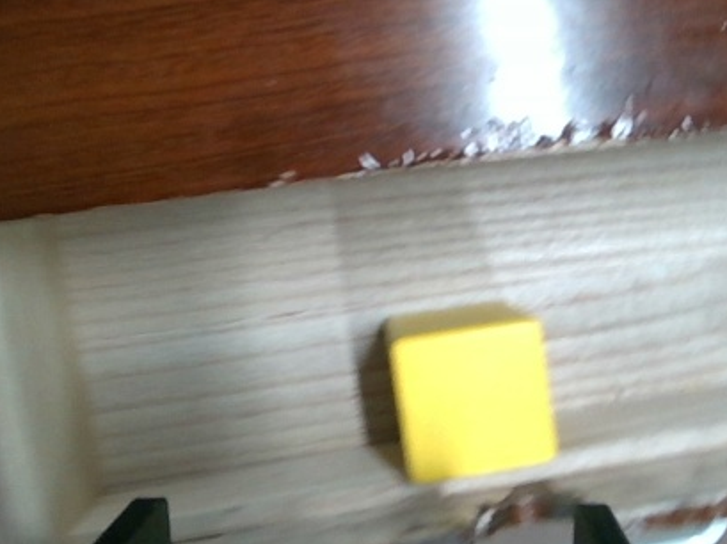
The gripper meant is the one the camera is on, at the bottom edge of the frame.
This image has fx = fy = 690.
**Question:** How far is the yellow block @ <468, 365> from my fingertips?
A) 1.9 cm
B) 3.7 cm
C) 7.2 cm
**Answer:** C) 7.2 cm

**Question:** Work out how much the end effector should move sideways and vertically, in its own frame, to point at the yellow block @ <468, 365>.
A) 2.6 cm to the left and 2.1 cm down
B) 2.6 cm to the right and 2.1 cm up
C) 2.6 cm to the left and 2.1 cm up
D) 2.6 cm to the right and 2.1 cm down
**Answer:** B) 2.6 cm to the right and 2.1 cm up

